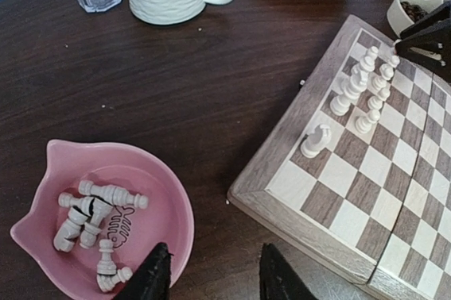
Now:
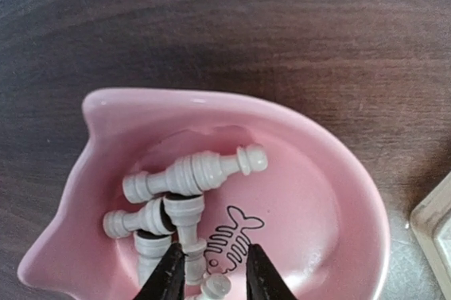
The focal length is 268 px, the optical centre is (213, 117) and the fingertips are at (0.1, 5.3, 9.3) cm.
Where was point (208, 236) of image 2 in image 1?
[108, 224]
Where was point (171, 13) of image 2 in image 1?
[78, 121]
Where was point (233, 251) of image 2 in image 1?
[122, 230]
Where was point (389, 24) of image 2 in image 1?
[186, 102]
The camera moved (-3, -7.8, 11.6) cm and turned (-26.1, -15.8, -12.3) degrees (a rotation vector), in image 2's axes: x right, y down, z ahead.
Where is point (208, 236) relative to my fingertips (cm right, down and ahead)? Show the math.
Same point in image 1: (108, 224)
Lens distortion: noticeable, but triangulation still works here
Corrected for the turn = (108, 224) rotated by (26.1, 15.8, 12.3) degrees = (185, 80)
Parallax in y = 80 − 236 = -156 px
Pixels from centre = 80 − 117 = -37 px
Depth = (focal length × move down − pixels from centre × move ahead) / parallax = (268 × (-7.8) − (-37) × 11.6) / (-156) = (-2090.4 − (-429.2)) / (-156) = -1661.2 / (-156) = 10.6 cm
Right of the camera ≈ -0.2 cm
Down from the camera ≈ 5.1 cm
Offset = (right, down, depth) − fingertips = (-0.2, 5.1, 10.6) − (0.1, 5.3, 9.3) = (-0.3, -0.2, 1.3) cm
Would the fingertips close on that exact spot? maybe
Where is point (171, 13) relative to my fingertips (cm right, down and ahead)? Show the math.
Same point in image 1: (78, 121)
Lens distortion: too large to triangulate
Estimated depth ≈ 12.7 cm
Right of the camera ≈ -2.1 cm
Down from the camera ≈ -5.3 cm
Offset = (right, down, depth) − fingertips = (-2.1, -5.3, 12.7) − (0.1, 5.3, 9.3) = (-2.2, -10.6, 3.4) cm
Would the fingertips close on that exact spot? no
